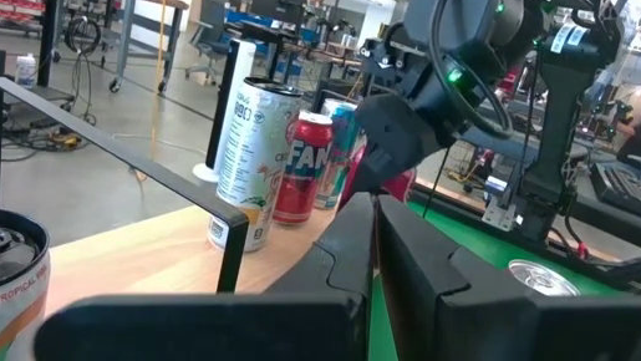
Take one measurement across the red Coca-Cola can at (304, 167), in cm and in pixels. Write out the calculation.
Actual size ≈ 12.4 cm
Edges: (290, 222), (319, 114)
Size in pixels = √((319 − 290)² + (222 − 114)²) = 112 px
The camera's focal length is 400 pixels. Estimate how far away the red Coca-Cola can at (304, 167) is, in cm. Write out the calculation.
Depth = focal length × actual size ÷ size in pixels = 400 × 12.4 ÷ 112 = 44.3 cm
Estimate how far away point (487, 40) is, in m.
0.260
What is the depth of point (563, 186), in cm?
64.6
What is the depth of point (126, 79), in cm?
393.9
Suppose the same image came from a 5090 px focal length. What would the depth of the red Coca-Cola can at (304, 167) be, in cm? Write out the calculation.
Depth = focal length × actual size ÷ size in pixels = 5090 × 12.4 ÷ 112 = 563.5 cm
